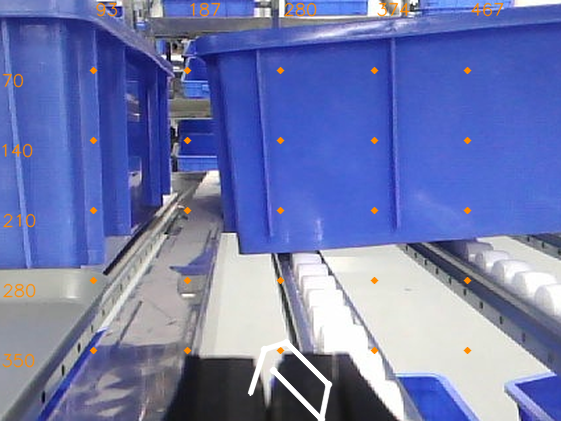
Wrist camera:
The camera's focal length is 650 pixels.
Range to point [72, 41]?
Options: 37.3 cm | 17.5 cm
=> 37.3 cm
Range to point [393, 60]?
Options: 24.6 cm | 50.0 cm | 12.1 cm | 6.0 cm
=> 50.0 cm
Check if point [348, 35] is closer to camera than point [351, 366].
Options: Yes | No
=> No
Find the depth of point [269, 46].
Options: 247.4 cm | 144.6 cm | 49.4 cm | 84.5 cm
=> 49.4 cm
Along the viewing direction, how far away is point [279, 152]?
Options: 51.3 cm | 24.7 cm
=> 51.3 cm
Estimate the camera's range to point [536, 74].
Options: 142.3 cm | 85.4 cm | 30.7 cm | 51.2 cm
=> 51.2 cm
